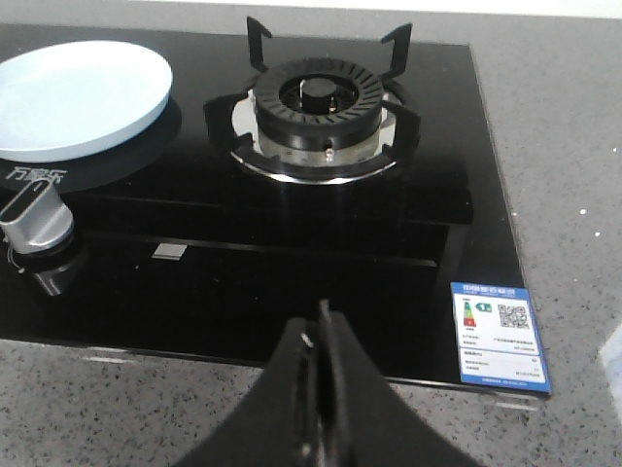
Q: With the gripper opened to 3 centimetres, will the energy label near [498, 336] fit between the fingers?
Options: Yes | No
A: No
